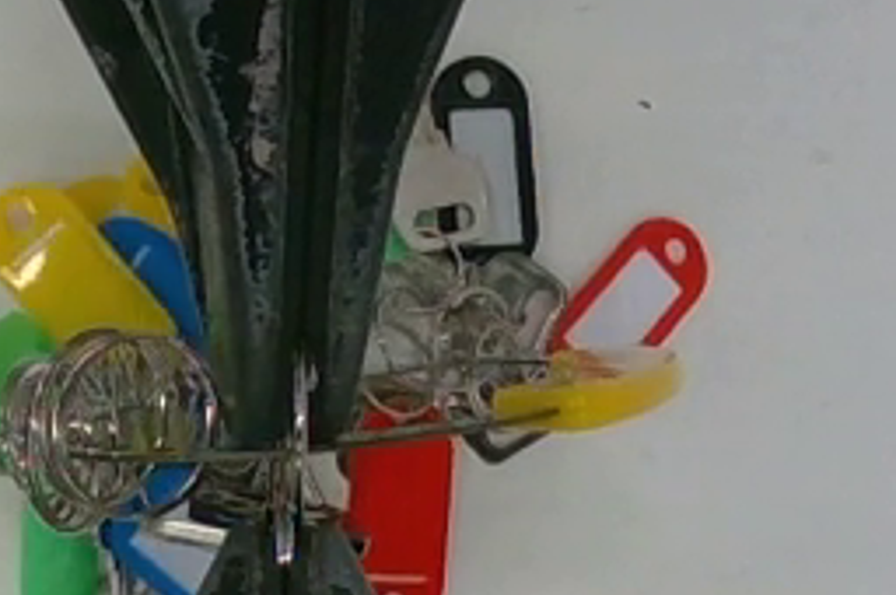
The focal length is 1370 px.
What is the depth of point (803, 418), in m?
0.317
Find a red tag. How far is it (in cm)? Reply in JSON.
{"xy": [652, 278], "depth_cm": 30.8}
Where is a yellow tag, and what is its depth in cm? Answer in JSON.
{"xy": [47, 250], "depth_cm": 25.9}
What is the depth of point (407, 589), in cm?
28.9
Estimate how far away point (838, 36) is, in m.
0.323
